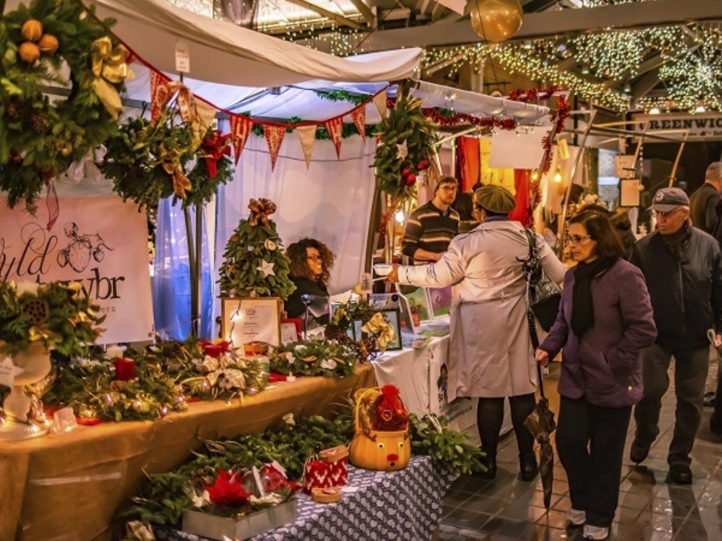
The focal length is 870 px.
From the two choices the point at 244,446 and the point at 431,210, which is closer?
the point at 244,446

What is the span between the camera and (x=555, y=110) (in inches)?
321

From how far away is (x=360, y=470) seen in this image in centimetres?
357

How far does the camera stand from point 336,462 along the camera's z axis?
11.1 feet

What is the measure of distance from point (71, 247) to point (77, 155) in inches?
50.6

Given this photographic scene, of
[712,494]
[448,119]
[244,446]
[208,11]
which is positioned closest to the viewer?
[244,446]

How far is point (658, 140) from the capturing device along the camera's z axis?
12.2 m

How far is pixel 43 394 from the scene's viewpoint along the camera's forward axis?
2.98m

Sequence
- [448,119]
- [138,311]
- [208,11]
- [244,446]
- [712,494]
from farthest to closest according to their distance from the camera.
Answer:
[208,11] > [448,119] > [712,494] > [138,311] > [244,446]

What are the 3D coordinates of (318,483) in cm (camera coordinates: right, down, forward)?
(-16, 81, 329)

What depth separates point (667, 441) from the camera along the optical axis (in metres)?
5.92

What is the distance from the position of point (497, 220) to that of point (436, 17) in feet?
20.4

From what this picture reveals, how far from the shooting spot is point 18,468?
2.61m

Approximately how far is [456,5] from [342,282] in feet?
7.14

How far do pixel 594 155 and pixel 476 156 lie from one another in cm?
808

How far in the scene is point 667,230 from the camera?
490cm

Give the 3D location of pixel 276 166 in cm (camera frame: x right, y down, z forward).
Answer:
(-57, -70, 587)

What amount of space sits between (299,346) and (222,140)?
1056mm

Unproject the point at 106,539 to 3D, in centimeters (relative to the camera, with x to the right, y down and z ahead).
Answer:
(-86, 91, 293)

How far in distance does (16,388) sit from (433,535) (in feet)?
6.72

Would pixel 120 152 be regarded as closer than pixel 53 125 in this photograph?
No

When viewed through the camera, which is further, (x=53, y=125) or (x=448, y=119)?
(x=448, y=119)

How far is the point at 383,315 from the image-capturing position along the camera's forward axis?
4.62 m
